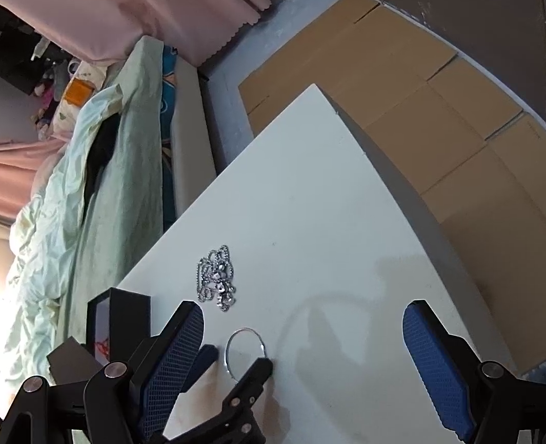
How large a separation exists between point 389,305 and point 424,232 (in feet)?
0.205

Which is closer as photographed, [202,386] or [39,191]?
[202,386]

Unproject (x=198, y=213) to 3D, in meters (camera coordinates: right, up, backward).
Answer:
(-0.086, 0.009, -0.361)

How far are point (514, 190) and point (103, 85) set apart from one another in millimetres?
1762

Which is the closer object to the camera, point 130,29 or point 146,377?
point 146,377

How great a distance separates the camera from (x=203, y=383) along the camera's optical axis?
27.5 centimetres

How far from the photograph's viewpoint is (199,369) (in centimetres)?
25.6

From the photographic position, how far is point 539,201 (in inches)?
17.27

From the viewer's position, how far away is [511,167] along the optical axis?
494 mm

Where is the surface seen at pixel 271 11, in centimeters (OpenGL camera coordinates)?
(-3.2, 110.6, -140.3)

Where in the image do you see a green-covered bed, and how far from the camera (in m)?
[92,188], 0.775 m

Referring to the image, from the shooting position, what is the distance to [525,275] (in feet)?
1.407

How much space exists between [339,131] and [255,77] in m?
1.150

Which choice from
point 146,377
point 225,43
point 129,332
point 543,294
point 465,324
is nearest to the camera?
point 146,377

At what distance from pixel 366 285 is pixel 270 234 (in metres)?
0.103

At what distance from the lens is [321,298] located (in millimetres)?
216

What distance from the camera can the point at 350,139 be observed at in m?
0.237

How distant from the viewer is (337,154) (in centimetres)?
24.2
